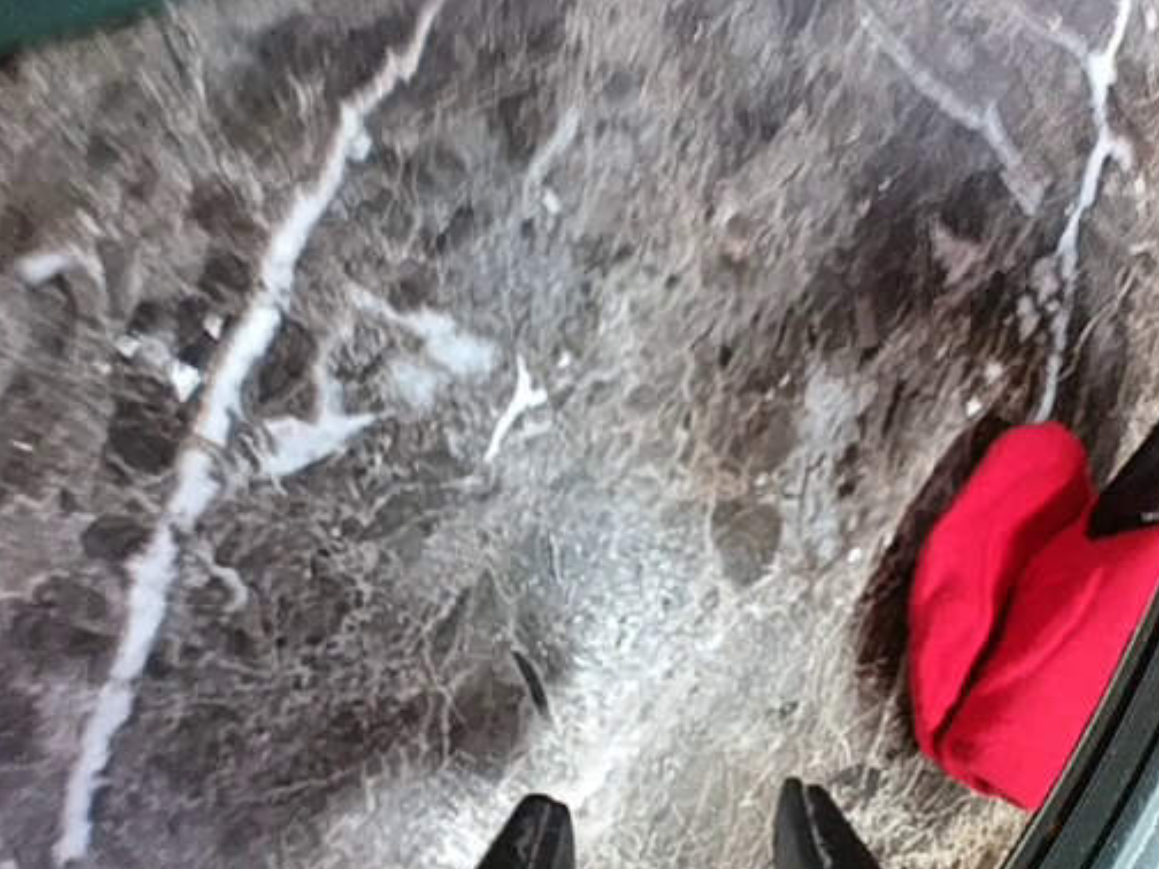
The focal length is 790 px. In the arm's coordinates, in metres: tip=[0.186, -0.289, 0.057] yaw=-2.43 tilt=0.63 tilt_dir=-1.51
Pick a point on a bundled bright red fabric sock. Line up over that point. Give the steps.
Bundled bright red fabric sock: at (1026, 608)
Where the gripper would land: (562, 712)
Offset right in the picture ≈ 0.099 m
Offset up in the picture ≈ 0.009 m
Picture right, in the arm's axes = (cos(yaw), sin(yaw)) = (cos(-2.43), sin(-2.43)) = (-0.757, -0.653)
Picture up, in the arm's axes = (-sin(yaw), cos(yaw)) = (0.653, -0.757)
Move = offset right × picture right + offset up × picture up = 0.099 × (-0.757, -0.653) + 0.009 × (0.653, -0.757) = (-0.069, -0.071) m
New position = tip + move = (0.186, -0.289) + (-0.069, -0.071) = (0.117, -0.360) m
Distance to move = √((-0.069)² + (-0.071)²) = 0.099 m
Already lined up (within 0.02 m)? 0.099 ≥ 0.02, so no
